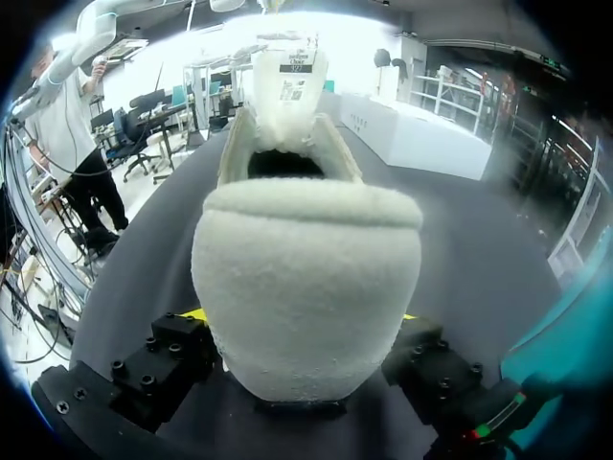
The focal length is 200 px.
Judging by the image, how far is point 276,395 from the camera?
0.212 ft

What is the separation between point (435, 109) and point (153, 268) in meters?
4.594

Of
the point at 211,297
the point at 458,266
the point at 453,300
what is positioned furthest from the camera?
the point at 458,266

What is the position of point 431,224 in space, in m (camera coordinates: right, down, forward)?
(0.158, -0.009, 0.208)

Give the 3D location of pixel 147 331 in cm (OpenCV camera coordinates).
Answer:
(-12.0, 7.7, 11.0)

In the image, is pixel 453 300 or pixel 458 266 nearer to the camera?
pixel 453 300

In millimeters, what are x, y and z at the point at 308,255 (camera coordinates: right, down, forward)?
(2, 5, 43)

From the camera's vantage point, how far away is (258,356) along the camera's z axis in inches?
2.18

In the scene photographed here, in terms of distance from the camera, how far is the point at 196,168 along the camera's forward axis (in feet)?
1.022

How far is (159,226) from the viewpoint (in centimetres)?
19.9

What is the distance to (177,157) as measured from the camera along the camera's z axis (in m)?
1.636

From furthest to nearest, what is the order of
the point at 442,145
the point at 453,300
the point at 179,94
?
the point at 179,94 → the point at 442,145 → the point at 453,300

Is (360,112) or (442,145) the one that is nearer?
(442,145)

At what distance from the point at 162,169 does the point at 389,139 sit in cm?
273.7

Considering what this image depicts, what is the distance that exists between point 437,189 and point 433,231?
0.127m

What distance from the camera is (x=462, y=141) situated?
27.6 centimetres

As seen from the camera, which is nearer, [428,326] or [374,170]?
[428,326]

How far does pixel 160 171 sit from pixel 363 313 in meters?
2.819

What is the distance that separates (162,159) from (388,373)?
3117 millimetres

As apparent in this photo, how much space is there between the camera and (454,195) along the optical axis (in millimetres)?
268

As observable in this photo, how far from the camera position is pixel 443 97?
2.528 meters

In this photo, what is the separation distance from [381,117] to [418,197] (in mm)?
183

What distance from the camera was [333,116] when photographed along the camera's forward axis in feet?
2.084
